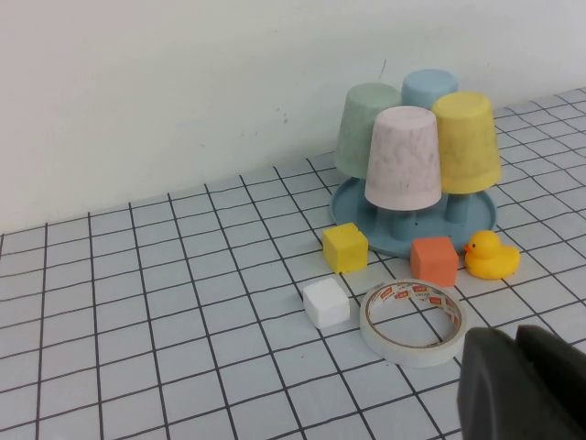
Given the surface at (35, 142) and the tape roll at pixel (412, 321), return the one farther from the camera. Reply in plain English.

As for the surface at (35, 142) and the tape roll at pixel (412, 321), the farther away is the surface at (35, 142).

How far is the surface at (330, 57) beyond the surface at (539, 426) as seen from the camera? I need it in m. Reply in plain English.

From the viewpoint, the surface at (330, 57) is farther than the surface at (539, 426) by approximately 0.603m.

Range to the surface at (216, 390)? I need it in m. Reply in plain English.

In this image, the depth of the surface at (216, 390) is roughly 0.441m.

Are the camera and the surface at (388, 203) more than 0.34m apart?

yes

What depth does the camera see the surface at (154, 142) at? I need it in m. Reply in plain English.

The distance from the camera to the surface at (154, 142) comes out to 0.645m.

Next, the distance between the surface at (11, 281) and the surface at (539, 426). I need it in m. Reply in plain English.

Going straight from the surface at (11, 281) to the surface at (539, 426) covers 0.576m.

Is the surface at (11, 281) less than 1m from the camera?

yes

